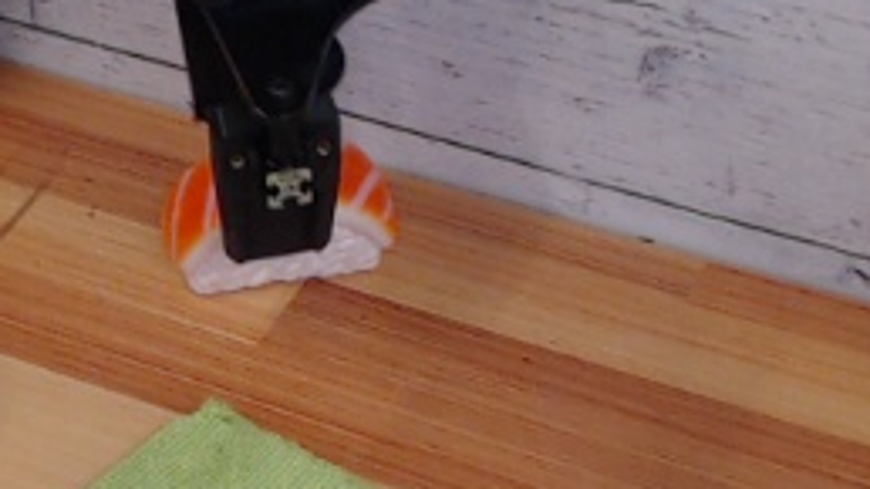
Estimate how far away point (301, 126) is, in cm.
45.9
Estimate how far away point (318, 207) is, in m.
0.494
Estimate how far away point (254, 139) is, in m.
0.460
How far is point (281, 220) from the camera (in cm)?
49.5
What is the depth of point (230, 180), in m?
0.469
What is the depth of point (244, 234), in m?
0.487
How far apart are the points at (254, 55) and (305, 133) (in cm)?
2.1
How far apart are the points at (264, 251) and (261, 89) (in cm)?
6.4
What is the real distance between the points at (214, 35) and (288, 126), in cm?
8.3
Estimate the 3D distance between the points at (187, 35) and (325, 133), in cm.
7.4
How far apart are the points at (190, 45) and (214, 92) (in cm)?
1.8
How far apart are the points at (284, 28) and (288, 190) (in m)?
0.036
